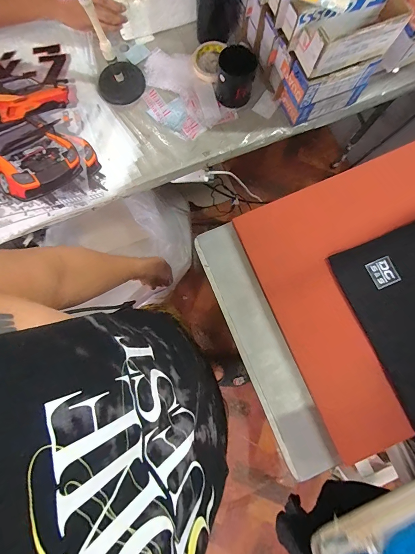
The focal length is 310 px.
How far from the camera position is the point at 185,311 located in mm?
1398

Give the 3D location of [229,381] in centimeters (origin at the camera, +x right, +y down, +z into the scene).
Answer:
(9.0, 41.5, 132.2)

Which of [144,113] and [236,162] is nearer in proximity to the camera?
[144,113]

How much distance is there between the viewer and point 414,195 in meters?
0.475

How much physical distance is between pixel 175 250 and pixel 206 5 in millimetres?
651

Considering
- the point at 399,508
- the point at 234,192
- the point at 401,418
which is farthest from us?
the point at 234,192

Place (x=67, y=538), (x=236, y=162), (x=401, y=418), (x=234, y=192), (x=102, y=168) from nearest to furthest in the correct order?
(x=67, y=538) < (x=401, y=418) < (x=102, y=168) < (x=234, y=192) < (x=236, y=162)

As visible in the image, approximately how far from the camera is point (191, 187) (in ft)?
4.282

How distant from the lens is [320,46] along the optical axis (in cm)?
42.7

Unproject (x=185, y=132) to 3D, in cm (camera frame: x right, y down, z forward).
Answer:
(-5.0, -34.0, 67.4)

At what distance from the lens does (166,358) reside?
1.325 ft

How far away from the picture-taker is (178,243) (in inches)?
40.14

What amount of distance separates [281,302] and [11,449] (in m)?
0.398

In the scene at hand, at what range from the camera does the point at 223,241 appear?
1.668ft

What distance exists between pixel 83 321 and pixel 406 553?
0.394m

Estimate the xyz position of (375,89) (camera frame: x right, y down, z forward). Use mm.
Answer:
(403, -452, 682)

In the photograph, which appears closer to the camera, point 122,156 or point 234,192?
point 122,156

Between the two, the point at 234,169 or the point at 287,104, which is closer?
the point at 287,104

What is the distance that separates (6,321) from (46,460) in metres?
0.086

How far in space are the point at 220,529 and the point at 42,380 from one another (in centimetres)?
145.3

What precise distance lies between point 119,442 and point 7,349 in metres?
0.103

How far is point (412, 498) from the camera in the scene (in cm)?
38.3

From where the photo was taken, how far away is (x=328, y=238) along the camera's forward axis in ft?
1.562
